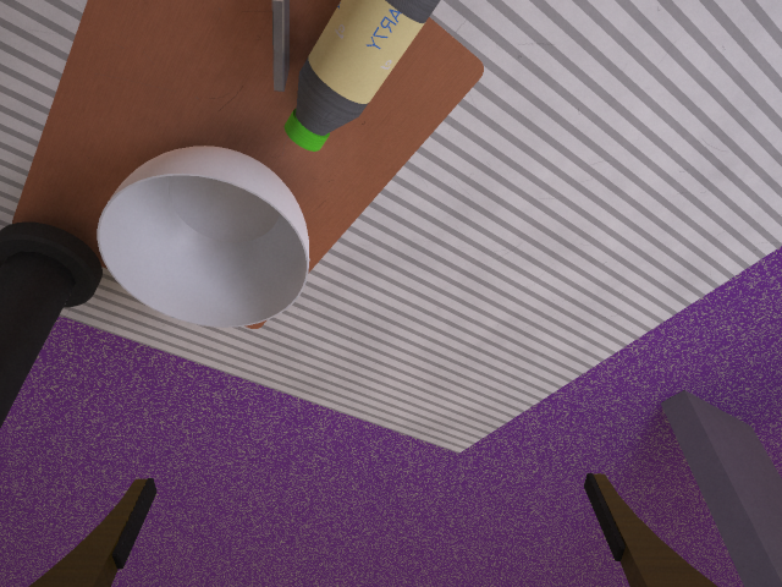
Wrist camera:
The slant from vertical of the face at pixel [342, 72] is 77°.
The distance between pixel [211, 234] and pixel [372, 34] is 9 inches.
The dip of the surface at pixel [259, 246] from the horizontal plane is 50°.
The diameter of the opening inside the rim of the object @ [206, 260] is 6 inches.
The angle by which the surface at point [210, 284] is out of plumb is 20°.
